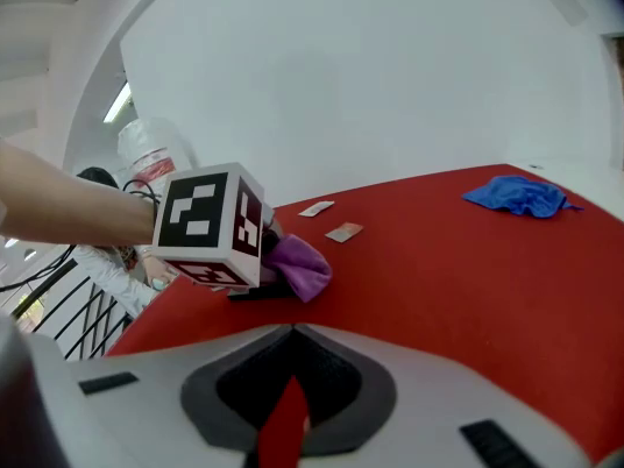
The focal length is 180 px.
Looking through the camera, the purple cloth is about 25.1 cm away.
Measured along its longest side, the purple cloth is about 9.0 cm.
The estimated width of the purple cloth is 5.8 cm.
